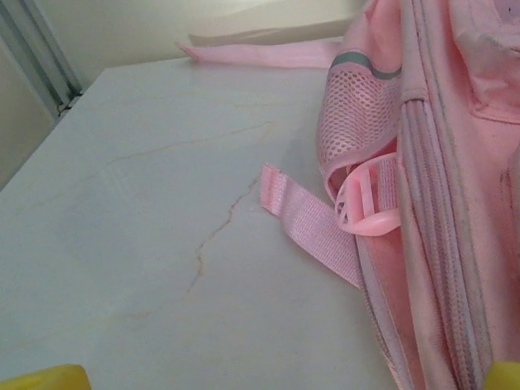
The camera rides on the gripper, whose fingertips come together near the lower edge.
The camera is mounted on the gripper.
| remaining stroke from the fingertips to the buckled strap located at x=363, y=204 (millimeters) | 91 |
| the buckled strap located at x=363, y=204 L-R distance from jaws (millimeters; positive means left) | -35 |
